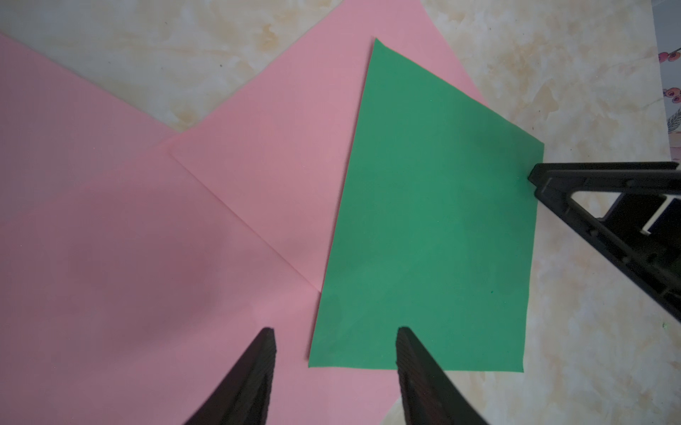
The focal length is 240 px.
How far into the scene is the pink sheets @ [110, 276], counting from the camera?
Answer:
Roughly 10.1cm.
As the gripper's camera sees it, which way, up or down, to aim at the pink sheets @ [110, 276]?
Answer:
Up from the camera's view.
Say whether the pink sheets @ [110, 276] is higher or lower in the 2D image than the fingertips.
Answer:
In the 2D image, the pink sheets @ [110, 276] appears higher than the fingertips.
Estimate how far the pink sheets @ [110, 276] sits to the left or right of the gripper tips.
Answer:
Just about 9.6cm to the left.
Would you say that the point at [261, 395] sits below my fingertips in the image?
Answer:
Yes.
